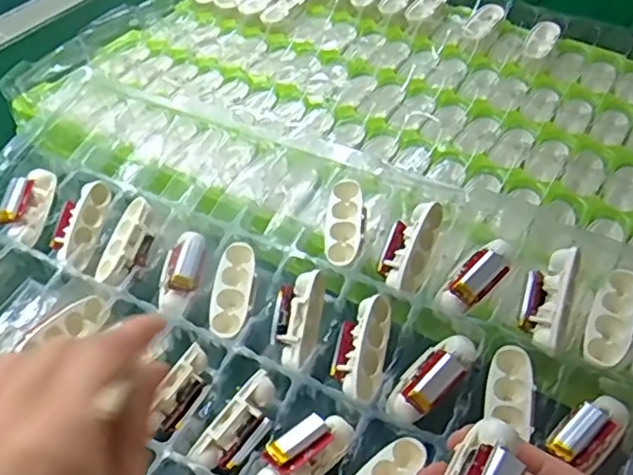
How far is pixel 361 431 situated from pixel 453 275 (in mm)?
114

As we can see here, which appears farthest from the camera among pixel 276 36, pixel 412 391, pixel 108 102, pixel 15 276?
pixel 276 36

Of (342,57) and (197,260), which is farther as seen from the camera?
(342,57)

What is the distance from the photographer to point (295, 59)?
64.2 cm

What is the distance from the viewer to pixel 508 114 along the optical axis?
581 millimetres

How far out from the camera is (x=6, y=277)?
436 mm

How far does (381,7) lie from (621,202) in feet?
1.126

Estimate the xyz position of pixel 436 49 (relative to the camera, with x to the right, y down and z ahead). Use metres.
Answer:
(0.120, -0.186, 0.653)

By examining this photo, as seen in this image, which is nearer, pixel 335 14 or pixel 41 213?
pixel 41 213

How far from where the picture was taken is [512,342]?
14.14 inches

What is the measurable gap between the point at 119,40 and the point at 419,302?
1.479ft

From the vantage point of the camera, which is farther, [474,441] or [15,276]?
[15,276]

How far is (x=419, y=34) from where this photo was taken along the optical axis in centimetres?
66.4

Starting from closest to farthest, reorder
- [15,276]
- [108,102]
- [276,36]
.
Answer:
[15,276], [108,102], [276,36]

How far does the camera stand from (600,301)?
1.180ft

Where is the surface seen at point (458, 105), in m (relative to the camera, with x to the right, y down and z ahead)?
(0.130, -0.120, 0.596)

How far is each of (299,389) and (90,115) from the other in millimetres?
342

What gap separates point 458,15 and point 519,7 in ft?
0.224

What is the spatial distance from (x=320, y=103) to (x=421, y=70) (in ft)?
0.345

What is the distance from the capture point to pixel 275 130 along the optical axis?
52.0 cm

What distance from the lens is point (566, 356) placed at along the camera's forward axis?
1.133 ft

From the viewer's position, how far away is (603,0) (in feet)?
2.540

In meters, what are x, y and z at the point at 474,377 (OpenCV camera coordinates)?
(0.089, 0.079, 0.356)
